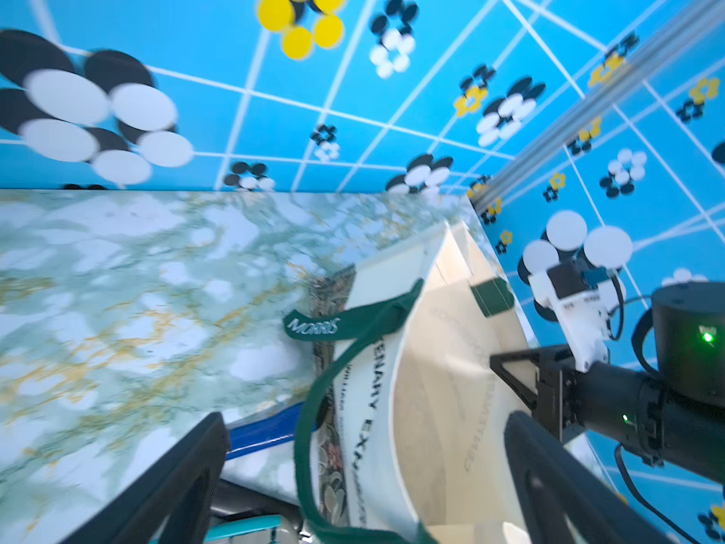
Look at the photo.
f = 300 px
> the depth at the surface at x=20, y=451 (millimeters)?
The camera is 268mm from the surface at x=20, y=451.
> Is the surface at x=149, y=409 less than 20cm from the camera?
No
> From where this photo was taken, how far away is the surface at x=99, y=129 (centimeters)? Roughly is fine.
31cm from the camera.
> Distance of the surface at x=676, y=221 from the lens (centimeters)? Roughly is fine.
The depth is 52cm.
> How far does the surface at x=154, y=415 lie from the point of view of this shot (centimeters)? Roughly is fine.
Around 32cm.
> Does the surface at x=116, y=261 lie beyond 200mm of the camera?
Yes
